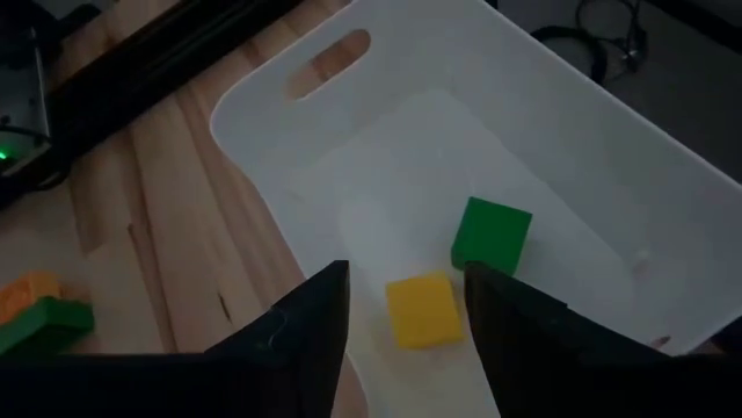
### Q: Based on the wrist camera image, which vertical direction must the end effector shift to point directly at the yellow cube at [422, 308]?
down

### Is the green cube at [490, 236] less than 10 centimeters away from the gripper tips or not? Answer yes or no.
yes

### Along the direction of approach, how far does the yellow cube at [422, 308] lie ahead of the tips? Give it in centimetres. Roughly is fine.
5

